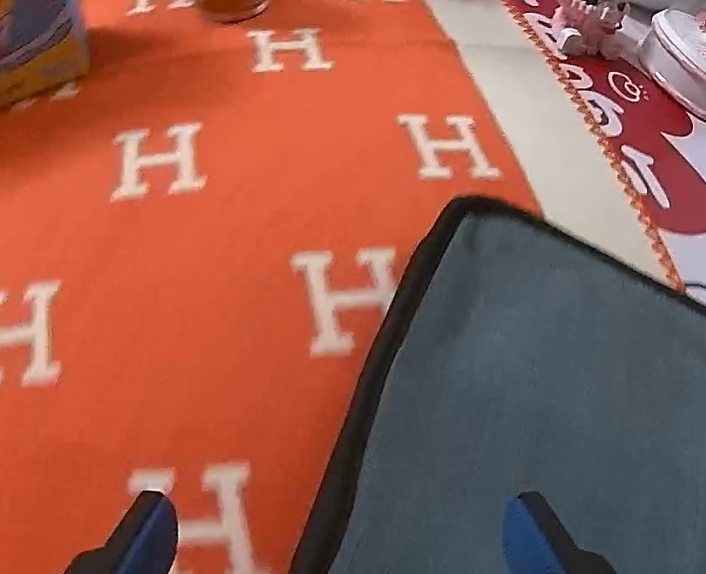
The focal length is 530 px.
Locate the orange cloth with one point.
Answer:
(133, 316)

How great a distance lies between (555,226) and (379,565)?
0.568ft

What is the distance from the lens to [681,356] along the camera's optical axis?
0.22m

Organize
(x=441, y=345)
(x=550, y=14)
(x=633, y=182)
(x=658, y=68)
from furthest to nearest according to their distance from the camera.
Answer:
(x=550, y=14) > (x=658, y=68) > (x=633, y=182) > (x=441, y=345)

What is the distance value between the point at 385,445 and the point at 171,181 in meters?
0.16

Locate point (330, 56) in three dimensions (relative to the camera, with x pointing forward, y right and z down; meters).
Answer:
(0.300, -0.013, -0.142)

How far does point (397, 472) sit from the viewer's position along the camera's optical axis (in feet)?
0.56

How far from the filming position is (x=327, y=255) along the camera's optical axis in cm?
23.0

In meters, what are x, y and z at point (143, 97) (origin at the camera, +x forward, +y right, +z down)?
(0.268, -0.116, -0.111)

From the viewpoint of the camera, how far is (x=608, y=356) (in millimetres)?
214

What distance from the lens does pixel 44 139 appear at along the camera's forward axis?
9.77 inches

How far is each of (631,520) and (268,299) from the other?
177mm

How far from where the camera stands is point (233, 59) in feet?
0.95

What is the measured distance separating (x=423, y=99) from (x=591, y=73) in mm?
154

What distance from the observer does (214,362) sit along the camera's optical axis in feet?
0.66

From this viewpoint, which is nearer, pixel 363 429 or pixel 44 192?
pixel 363 429

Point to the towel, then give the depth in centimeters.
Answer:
(578,461), 18.8 centimeters

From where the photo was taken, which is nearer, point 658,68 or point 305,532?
point 305,532

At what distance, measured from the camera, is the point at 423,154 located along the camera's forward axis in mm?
268
